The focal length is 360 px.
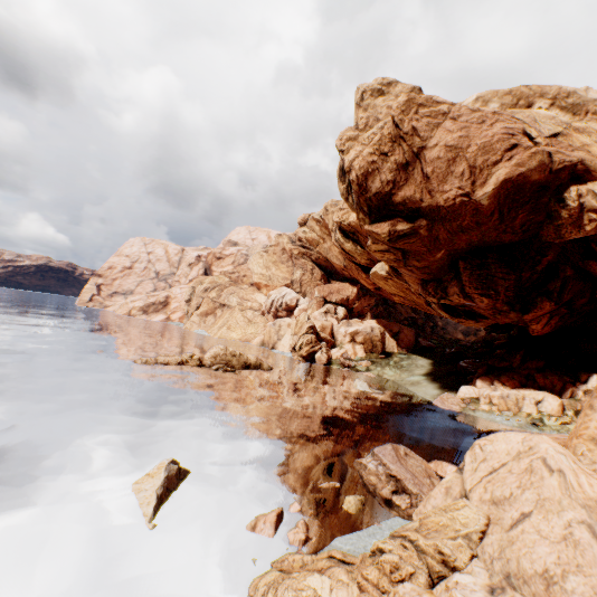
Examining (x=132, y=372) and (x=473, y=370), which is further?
(x=473, y=370)

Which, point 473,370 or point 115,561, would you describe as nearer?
point 115,561

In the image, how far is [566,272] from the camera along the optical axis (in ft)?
120

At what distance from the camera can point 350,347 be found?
65.9m

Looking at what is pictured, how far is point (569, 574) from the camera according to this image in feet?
19.8

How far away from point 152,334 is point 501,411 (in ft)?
189

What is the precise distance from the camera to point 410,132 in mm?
35200

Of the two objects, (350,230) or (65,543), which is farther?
(350,230)

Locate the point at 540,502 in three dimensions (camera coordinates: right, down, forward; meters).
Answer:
(4.85, 4.07, 7.01)

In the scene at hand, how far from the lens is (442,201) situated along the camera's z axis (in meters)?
33.9

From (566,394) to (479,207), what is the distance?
79.5 ft

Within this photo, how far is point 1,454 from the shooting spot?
16161 millimetres

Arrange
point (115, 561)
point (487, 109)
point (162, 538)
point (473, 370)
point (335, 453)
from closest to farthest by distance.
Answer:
1. point (115, 561)
2. point (162, 538)
3. point (335, 453)
4. point (487, 109)
5. point (473, 370)

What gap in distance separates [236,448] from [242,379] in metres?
19.4

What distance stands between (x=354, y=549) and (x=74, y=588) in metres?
8.47

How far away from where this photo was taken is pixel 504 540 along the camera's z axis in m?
7.09

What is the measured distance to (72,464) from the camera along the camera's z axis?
53.0 feet

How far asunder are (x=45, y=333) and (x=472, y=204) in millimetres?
55354

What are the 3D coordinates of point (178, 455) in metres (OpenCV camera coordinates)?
(-6.07, 7.99, 18.53)

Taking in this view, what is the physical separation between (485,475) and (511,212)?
1260 inches

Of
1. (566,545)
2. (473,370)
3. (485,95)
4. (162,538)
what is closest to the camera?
(566,545)

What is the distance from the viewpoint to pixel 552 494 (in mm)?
6962

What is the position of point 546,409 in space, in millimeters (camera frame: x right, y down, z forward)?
(27311, 12227, 38486)
